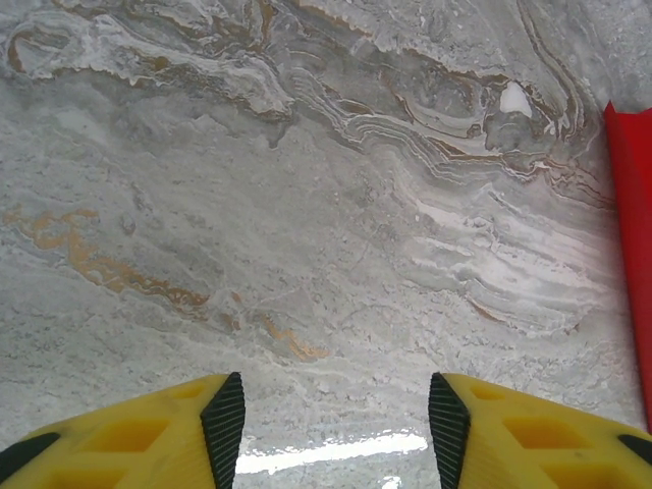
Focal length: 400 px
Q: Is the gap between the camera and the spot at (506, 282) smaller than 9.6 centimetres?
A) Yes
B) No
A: B
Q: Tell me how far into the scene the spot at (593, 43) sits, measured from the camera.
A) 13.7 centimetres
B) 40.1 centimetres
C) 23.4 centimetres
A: C
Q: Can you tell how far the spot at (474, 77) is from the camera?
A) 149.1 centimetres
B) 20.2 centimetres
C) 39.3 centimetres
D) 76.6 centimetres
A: B
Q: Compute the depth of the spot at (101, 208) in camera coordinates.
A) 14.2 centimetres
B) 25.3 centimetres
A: A
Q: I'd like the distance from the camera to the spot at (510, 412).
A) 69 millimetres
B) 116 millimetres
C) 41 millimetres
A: A
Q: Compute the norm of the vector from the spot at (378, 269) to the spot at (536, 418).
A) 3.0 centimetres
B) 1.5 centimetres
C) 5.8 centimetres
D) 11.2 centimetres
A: D
